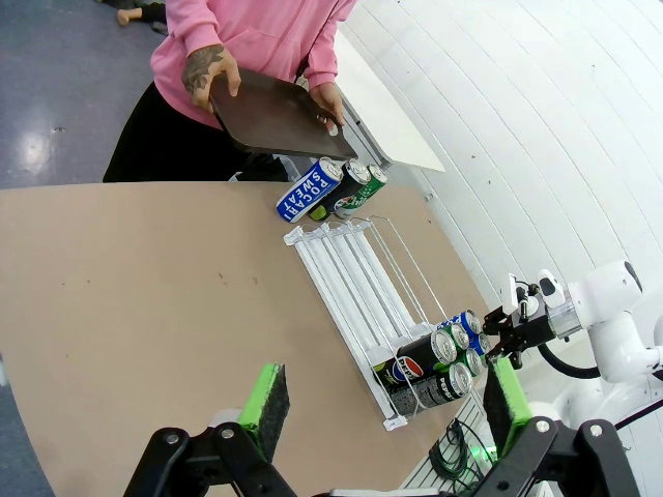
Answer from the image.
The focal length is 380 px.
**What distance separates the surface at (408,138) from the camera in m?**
1.49 metres

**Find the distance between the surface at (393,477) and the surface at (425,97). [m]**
2.03 metres

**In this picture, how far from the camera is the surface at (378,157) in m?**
1.24 metres

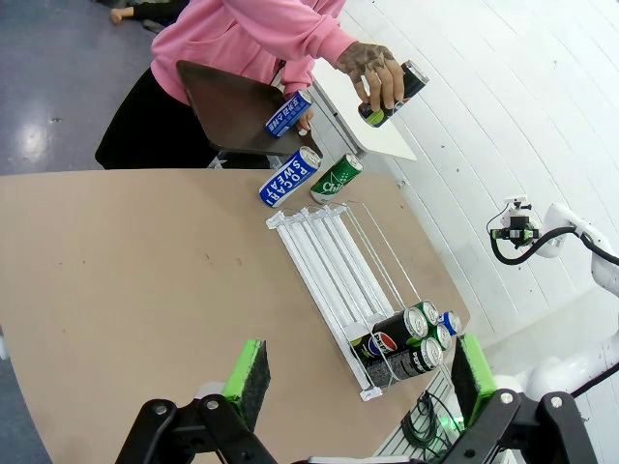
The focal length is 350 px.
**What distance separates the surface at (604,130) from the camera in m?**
1.32 metres

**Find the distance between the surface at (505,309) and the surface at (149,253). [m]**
2.00 metres

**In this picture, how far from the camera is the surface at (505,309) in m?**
1.83 metres

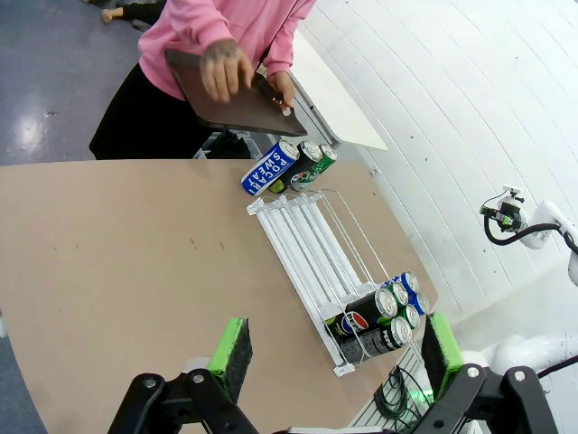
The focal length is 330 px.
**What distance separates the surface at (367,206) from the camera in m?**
1.03 metres

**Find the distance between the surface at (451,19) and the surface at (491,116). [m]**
0.68 metres

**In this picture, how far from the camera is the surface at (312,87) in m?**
1.34 metres

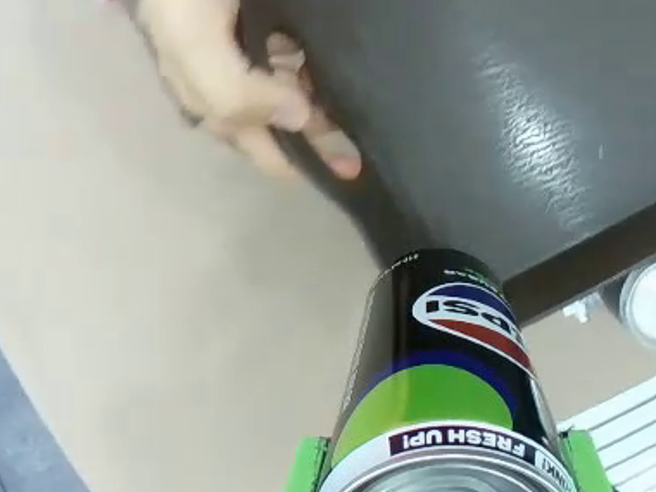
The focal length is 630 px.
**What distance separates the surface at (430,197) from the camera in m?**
0.33 metres

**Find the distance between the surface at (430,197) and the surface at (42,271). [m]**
0.37 metres

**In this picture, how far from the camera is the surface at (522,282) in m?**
0.33 metres

